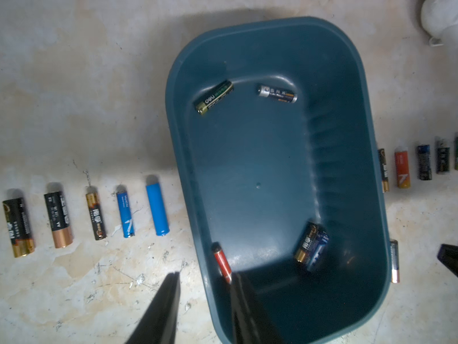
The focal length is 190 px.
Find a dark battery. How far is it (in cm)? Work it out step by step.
Position in the image: (14, 205)
Edges: (12, 199), (25, 255)
Apparent span = sqrt((25 - 12)^2 + (255 - 199)^2) = 57 px
Physical span: about 4.9 cm
Depth = focal length * physical span / apparent span = 190 * 4.9 / 57 = 16.3 cm
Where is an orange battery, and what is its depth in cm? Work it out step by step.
Position in the image: (401, 155)
Edges: (401, 151), (404, 188)
Apparent span = sqrt((404 - 401)^2 + (188 - 151)^2) = 37 px
Physical span: about 4.5 cm
Depth = focal length * physical span / apparent span = 190 * 4.5 / 37 = 23.1 cm
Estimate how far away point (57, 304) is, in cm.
18.8
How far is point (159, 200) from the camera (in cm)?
18.8
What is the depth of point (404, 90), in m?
0.24
